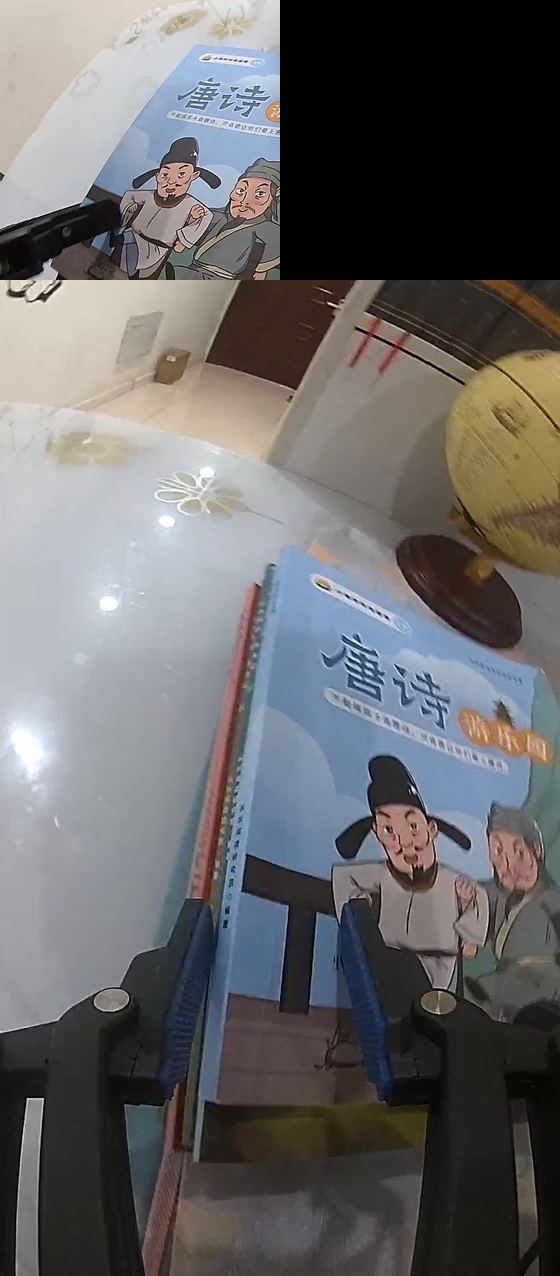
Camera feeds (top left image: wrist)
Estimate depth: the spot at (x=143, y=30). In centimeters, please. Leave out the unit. 52.5
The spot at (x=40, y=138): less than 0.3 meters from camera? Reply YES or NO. NO
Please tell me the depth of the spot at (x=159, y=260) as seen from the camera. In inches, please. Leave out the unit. 5.2
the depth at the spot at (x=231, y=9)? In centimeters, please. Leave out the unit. 42.4
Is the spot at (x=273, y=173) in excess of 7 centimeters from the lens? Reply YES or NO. YES
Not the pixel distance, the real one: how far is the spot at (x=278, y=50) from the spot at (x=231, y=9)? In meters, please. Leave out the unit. 0.179
